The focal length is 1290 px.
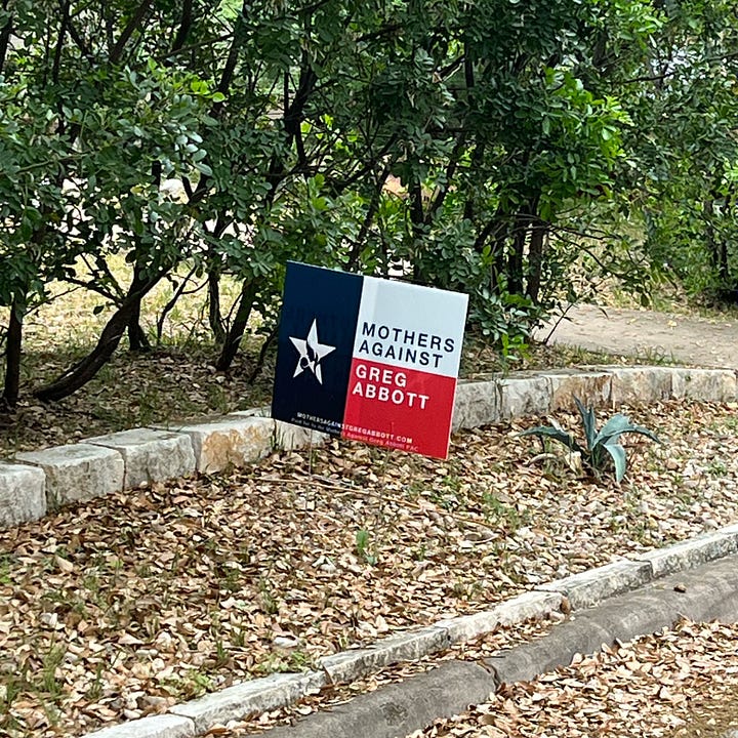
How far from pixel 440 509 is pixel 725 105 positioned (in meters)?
3.36

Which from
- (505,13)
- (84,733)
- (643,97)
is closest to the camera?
(84,733)

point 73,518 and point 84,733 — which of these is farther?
point 73,518

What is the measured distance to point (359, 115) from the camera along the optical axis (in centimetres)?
623

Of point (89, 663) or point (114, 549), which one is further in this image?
point (114, 549)

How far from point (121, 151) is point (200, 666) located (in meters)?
1.84

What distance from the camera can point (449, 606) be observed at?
5.02 metres

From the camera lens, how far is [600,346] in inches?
403

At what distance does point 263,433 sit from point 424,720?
210 centimetres

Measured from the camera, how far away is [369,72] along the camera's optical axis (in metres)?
6.25

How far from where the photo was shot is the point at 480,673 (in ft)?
14.9

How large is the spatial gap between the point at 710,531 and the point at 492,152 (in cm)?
234

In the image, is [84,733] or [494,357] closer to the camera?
[84,733]

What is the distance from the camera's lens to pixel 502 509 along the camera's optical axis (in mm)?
6129

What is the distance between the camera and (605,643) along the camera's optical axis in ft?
16.9

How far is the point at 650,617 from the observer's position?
541cm

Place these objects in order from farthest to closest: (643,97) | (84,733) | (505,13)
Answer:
(643,97) > (505,13) > (84,733)

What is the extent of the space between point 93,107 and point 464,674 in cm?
261

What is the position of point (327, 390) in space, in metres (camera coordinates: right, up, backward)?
(-0.17, -0.09, -5.20)

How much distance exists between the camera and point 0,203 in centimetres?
441

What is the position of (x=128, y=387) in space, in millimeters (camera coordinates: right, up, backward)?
(-1257, -99, -6723)

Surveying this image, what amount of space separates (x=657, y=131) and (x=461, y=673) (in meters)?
4.17

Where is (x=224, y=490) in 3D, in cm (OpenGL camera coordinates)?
(-63, -53, -563)
